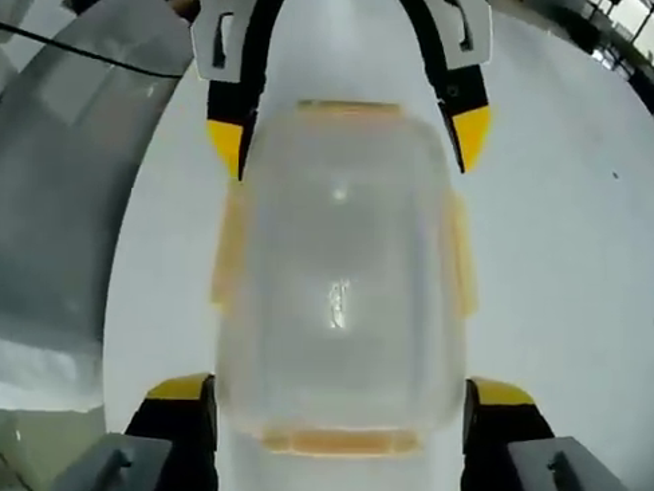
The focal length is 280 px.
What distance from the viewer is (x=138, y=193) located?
0.225 m

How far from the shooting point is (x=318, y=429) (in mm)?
156

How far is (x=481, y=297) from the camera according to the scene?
0.186m

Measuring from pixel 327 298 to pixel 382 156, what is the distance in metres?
0.130

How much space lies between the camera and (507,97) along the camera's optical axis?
0.271m

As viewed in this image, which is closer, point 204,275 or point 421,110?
point 204,275

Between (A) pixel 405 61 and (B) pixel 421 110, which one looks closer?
(B) pixel 421 110

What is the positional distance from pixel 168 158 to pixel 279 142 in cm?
11.3

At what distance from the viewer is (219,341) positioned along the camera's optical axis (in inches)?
7.08

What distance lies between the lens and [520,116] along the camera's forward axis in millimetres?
259

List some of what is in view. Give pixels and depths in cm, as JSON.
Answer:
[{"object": "container", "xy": [338, 293], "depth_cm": 18.7}]

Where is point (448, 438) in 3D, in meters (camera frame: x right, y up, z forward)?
(0.084, -0.133, 0.150)

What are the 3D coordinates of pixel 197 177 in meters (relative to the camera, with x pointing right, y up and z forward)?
(-0.114, 0.060, 0.227)

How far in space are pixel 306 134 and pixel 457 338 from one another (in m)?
0.208

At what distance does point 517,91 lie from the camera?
278 millimetres

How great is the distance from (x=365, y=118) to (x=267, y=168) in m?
0.103

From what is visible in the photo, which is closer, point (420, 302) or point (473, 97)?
point (473, 97)

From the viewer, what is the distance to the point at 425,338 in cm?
17.6
